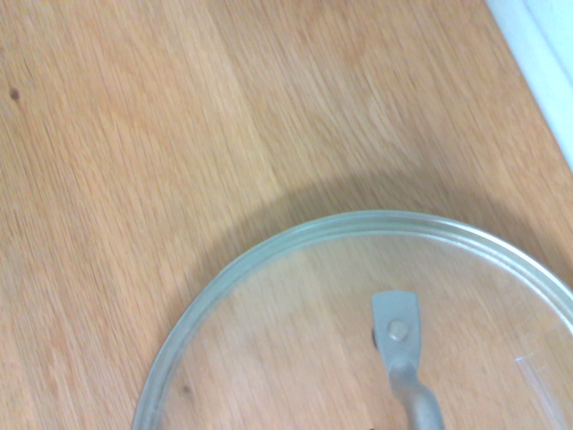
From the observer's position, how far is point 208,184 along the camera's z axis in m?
0.195

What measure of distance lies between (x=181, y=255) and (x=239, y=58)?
0.077 m

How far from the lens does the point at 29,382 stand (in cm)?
18.2

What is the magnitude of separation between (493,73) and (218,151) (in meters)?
0.107

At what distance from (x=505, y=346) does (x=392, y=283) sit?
0.043 m

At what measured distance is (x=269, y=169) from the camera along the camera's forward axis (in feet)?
0.648

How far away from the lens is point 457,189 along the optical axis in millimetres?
197

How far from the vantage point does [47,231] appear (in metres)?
0.191

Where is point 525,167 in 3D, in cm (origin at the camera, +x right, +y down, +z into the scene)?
(8.6, -1.5, 19.8)

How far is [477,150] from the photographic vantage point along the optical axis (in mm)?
199

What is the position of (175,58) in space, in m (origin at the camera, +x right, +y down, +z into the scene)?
(-0.042, -0.057, 0.204)

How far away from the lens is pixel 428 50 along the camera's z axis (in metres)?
0.207

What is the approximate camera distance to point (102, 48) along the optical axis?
0.204 metres

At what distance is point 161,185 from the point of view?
0.195 m

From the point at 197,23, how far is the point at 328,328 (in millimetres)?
123

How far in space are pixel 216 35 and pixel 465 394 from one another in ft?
0.512

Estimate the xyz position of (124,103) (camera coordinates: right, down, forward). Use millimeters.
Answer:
(-60, -39, 200)

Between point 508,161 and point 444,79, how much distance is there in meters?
0.039
